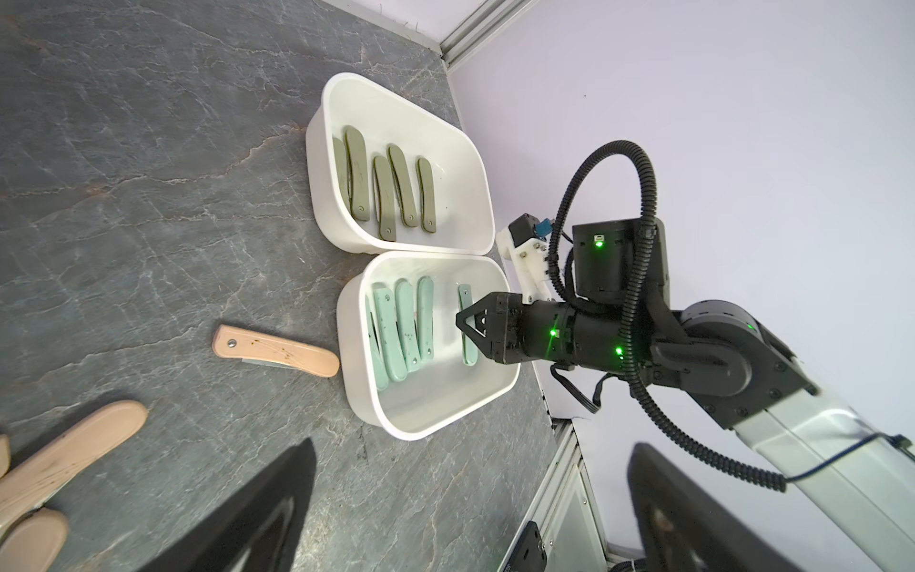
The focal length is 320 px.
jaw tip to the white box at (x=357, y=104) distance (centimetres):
35.3
